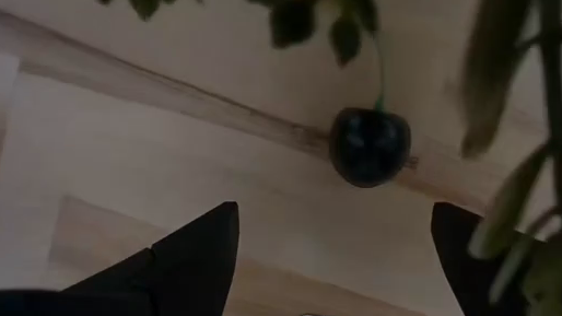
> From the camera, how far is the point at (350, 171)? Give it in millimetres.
Roughly 111 millimetres
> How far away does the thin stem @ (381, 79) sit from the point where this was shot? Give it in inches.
Roughly 4.8 inches
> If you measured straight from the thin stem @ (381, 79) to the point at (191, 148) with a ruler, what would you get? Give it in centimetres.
Roughly 7.3 centimetres
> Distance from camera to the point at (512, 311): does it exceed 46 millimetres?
Yep
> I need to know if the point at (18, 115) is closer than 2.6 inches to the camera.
Nope
